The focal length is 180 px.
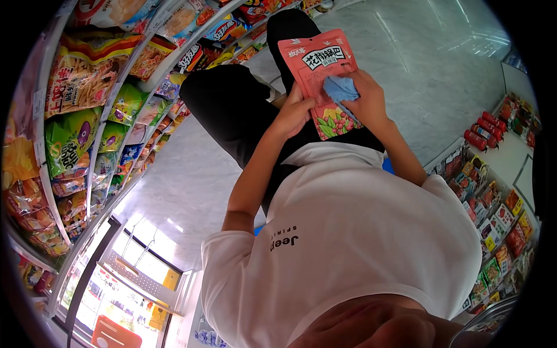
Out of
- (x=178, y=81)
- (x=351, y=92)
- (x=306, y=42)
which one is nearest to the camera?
(x=351, y=92)

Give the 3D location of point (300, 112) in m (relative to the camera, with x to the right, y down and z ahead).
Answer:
(0.054, -0.127, 0.342)

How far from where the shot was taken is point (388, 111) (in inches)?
40.24

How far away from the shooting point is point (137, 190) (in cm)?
151.7

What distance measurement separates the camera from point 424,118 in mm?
1068

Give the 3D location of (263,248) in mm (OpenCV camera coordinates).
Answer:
(-16, 113, 264)

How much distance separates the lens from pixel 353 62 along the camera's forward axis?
325 millimetres

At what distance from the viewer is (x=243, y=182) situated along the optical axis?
0.407 m

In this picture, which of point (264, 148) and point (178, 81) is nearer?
point (264, 148)

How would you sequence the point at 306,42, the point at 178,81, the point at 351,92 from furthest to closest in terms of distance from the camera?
1. the point at 178,81
2. the point at 306,42
3. the point at 351,92

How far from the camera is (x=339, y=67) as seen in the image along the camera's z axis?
1.043ft

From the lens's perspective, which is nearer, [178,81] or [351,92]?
[351,92]

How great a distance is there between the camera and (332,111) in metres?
0.357

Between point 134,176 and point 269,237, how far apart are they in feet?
4.224

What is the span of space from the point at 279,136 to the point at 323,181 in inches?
5.12

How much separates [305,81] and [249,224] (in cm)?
35.2

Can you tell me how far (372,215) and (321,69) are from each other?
30.4 centimetres

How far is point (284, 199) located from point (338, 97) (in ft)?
0.758

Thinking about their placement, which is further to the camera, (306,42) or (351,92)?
(306,42)

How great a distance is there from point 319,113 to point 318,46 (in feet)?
0.538

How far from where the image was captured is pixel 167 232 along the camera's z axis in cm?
194.5

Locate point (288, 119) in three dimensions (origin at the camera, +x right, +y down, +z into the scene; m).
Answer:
(0.030, -0.113, 0.346)

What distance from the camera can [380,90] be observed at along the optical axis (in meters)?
0.283
